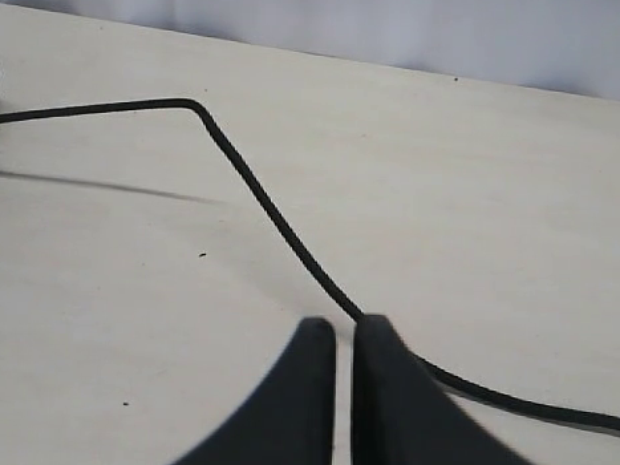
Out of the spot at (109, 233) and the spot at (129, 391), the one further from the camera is the spot at (109, 233).
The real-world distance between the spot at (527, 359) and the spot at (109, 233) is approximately 266 mm.
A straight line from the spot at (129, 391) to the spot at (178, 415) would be 28 mm long.
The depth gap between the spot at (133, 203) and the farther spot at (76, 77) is 136 mm.
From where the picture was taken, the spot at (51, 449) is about 294 mm away.
